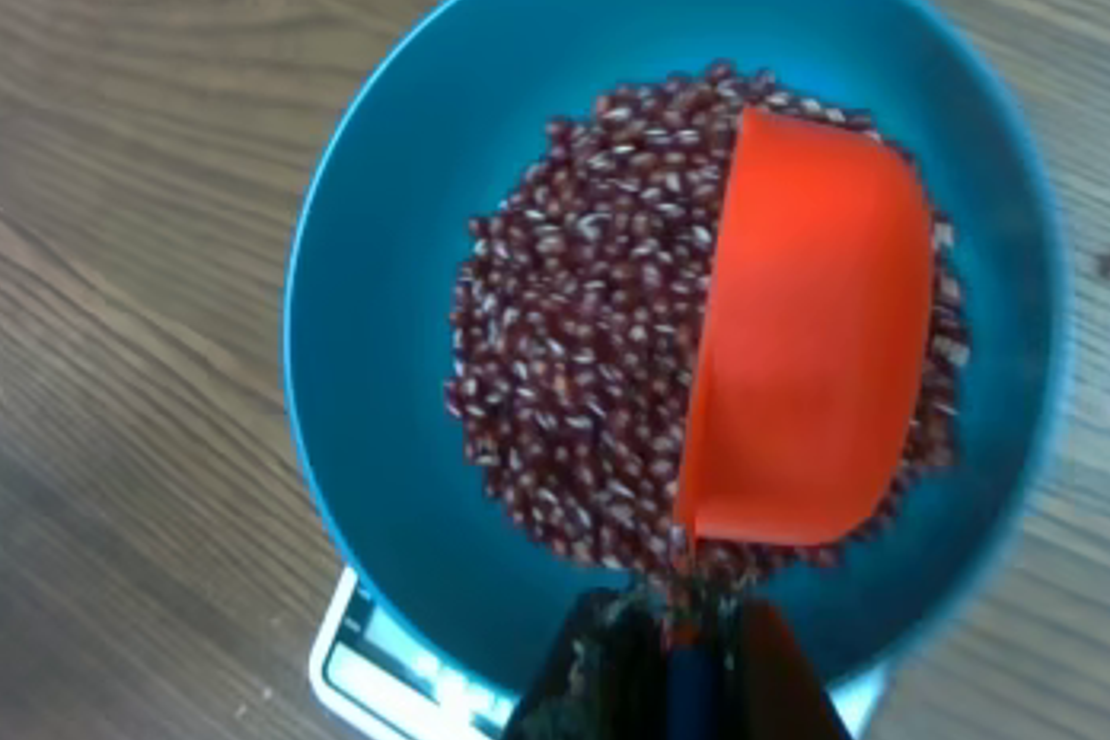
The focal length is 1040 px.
Distance, the bowl located at (387, 208) to the orange scoop located at (808, 333)?
About 16.1 cm.
What size is the orange scoop located at (808, 333) along its longest edge?
About 5.4 cm.
